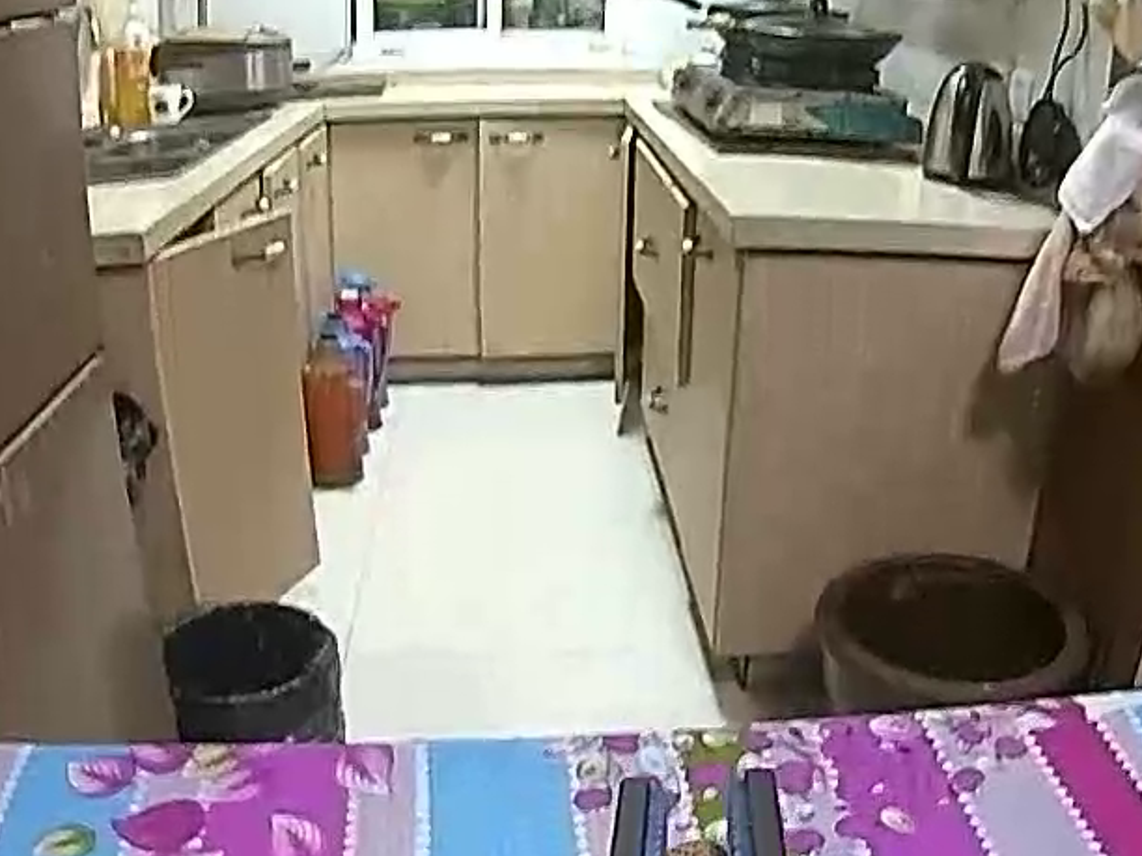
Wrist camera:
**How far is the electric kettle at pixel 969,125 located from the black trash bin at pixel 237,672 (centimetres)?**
141.8

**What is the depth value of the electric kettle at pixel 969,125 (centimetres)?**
177.4

